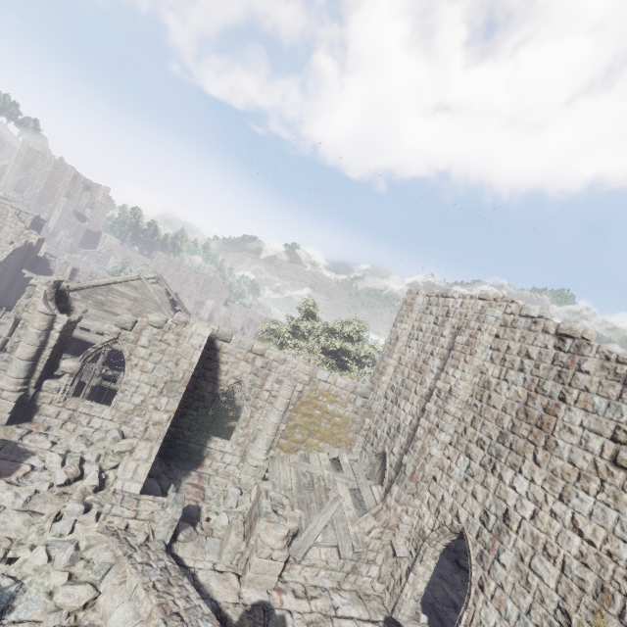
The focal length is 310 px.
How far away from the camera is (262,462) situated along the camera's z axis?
14.4m

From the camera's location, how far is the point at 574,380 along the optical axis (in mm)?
8773

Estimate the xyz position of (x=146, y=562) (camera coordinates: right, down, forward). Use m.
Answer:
(-4.29, 6.40, 8.05)

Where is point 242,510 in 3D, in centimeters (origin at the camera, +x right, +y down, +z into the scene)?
(-270, 751, 1193)

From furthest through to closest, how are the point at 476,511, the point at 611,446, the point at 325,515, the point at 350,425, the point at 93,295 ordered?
the point at 93,295
the point at 350,425
the point at 325,515
the point at 476,511
the point at 611,446

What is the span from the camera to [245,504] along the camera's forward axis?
12.2 m

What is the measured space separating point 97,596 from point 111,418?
23.3ft

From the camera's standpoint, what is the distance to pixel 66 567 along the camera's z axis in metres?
7.59

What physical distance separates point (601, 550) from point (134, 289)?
77.2 feet

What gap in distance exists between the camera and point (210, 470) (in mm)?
14180

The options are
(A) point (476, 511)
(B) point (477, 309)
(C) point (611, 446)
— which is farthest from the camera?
(B) point (477, 309)

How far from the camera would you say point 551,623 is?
7203 mm

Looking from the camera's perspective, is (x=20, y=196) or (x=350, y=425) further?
(x=20, y=196)

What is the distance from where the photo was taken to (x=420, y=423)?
1262 cm

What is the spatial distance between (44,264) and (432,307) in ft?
123

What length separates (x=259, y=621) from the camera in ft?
28.1

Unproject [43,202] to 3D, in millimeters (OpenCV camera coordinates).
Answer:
(-67799, -27932, 78750)

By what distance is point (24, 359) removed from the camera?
37.8 ft

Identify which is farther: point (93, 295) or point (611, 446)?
point (93, 295)

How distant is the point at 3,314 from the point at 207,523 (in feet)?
66.3

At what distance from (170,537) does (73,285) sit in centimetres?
1665

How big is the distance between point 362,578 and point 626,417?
10.0 meters

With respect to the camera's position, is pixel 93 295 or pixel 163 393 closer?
pixel 163 393
